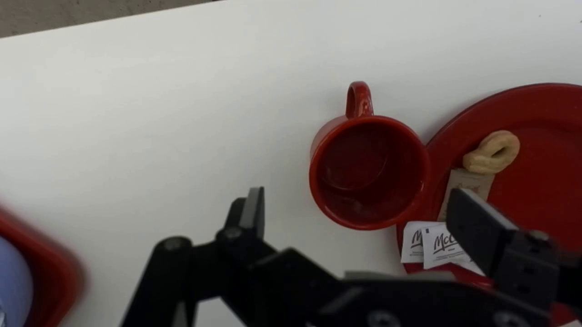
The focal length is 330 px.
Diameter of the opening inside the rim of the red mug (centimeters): 8.1
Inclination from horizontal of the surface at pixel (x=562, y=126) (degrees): 32
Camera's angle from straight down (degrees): 13
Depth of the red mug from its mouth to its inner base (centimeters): 8.1
